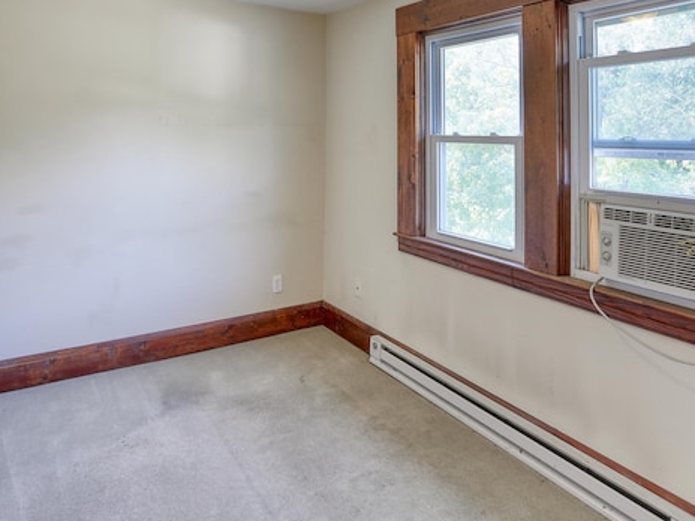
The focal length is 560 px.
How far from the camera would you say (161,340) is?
3652mm

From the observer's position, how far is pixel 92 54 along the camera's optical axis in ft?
10.4

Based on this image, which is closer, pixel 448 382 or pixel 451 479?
pixel 451 479

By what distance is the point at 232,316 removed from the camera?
13.0 feet

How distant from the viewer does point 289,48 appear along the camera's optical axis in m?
3.94

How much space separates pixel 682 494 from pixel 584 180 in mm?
1256

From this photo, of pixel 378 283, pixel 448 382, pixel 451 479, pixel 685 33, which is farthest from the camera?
pixel 378 283

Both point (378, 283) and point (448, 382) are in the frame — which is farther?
point (378, 283)

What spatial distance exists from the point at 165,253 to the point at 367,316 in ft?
4.69

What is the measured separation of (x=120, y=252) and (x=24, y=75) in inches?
45.0

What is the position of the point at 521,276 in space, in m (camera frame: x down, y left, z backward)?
(0.07, -0.81, -2.69)

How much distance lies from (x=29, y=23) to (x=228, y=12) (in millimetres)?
1224

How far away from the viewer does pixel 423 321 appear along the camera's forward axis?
134 inches

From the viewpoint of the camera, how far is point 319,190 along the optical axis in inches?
167

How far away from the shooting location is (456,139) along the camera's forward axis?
10.1 feet

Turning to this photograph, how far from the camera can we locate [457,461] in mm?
2608

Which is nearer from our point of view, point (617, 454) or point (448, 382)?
point (617, 454)

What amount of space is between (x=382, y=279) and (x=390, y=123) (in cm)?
101

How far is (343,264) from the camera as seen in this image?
4.13 m

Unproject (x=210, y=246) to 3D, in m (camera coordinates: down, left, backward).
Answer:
(-0.10, 0.95, -3.81)

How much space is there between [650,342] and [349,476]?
1.33m

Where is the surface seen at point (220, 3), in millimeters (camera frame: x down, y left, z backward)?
(-1691, 834, -3588)

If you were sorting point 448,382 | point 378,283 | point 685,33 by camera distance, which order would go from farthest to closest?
point 378,283, point 448,382, point 685,33
